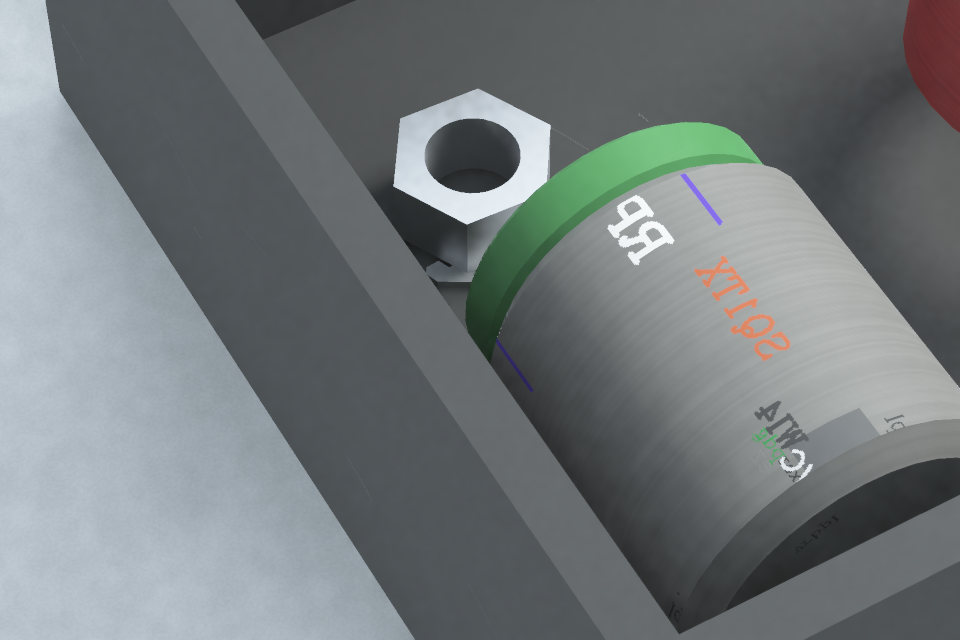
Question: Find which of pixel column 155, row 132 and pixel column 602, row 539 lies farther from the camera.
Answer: Pixel column 155, row 132

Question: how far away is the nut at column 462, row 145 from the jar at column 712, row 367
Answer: 15.4 centimeters

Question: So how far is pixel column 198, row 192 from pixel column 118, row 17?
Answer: 4.6 centimeters

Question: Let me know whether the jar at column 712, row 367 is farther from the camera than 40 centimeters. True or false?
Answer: True

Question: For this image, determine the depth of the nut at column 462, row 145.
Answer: 91.7 centimeters

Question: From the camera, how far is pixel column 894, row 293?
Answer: 90.3 centimeters

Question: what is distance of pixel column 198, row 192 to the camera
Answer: 85.7 centimeters

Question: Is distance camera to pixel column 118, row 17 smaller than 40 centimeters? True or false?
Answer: False

